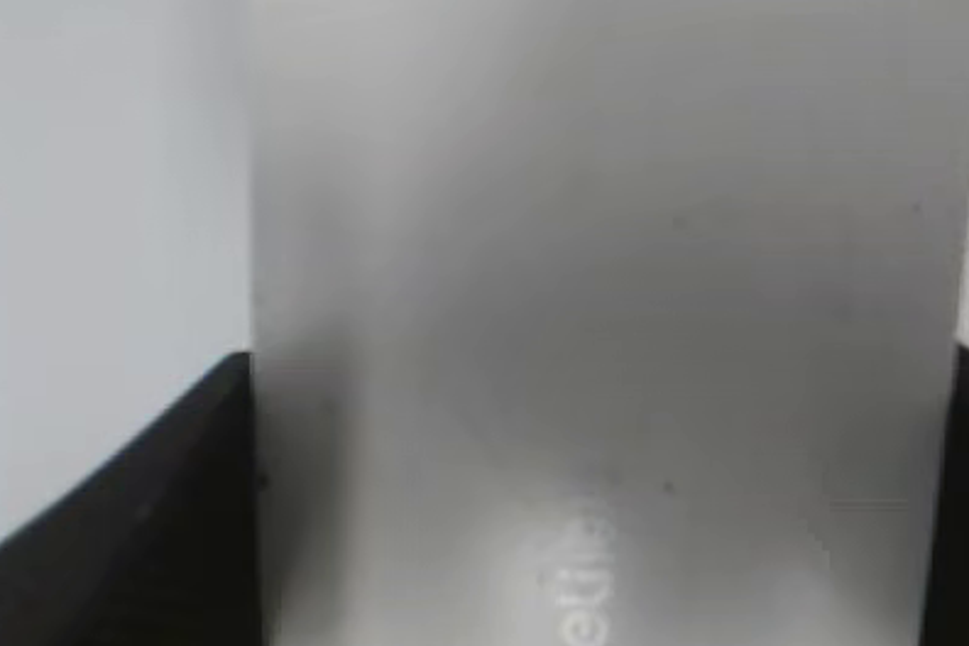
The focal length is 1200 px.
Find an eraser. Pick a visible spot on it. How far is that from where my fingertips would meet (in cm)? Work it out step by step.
Where the fingertips would meet: pixel (588, 425), depth ≈ 12.1 cm
Eraser: pixel (608, 243), depth ≈ 10.1 cm
Ahead = object depth − fingertip depth = 10.1 − 12.1 = -2.0 cm
Right of the fingertips ≈ 0.2 cm
Down from the fingertips ≈ -2.0 cm
Distance = √(ahead² + right² + down²) = √((-2.0)² + 0.2² + (-2.0)²) = 2.8 cm
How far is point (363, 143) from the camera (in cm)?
9.9
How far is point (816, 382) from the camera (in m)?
0.103
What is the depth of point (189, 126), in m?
0.172
